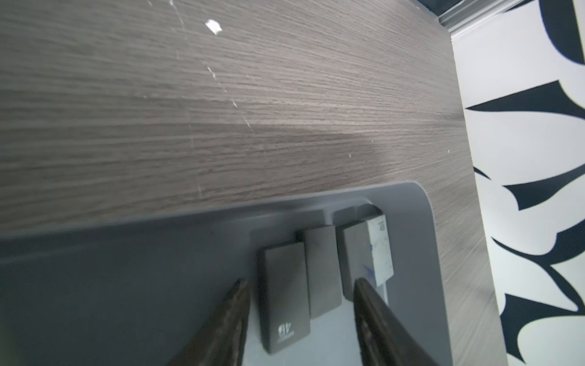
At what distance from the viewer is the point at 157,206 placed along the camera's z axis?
0.08 m

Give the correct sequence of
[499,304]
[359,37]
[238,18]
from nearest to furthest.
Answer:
[238,18] < [359,37] < [499,304]

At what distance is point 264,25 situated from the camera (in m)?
0.13

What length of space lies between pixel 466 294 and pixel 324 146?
294mm

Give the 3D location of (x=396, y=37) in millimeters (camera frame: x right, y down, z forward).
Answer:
(113, -149, 234)

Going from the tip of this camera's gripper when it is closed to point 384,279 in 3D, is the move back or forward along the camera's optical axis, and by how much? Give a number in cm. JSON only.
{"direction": "forward", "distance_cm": 4.0}

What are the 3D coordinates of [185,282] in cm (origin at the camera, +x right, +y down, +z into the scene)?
(-4.6, 4.1, 8.4)

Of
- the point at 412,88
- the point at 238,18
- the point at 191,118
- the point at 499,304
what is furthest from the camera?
the point at 499,304

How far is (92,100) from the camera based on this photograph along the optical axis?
0.08 m

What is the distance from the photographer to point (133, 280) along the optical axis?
7.5 centimetres

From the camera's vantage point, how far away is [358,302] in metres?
0.09

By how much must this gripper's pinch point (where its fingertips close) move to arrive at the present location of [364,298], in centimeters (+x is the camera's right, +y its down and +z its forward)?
(2.6, -0.6, -1.5)

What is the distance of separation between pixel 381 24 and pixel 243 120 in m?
0.20

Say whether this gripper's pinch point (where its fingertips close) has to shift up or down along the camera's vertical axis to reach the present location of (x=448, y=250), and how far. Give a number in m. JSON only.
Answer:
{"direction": "down", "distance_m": 0.036}

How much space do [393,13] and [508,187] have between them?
36.1 centimetres

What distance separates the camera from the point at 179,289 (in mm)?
82

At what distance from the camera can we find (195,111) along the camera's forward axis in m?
0.10

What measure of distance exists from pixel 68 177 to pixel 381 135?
20.3 cm

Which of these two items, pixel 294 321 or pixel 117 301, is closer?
pixel 117 301

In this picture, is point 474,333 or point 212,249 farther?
point 474,333

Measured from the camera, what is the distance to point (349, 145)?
6.33 inches

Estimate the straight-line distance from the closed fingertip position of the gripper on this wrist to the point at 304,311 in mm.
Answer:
16

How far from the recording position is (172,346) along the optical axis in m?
0.08

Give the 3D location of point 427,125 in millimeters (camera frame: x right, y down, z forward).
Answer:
(164, -60, 258)

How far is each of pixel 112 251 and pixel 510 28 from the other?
0.58m

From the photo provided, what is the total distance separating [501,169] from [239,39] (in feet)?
1.60

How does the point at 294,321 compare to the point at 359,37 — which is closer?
the point at 294,321
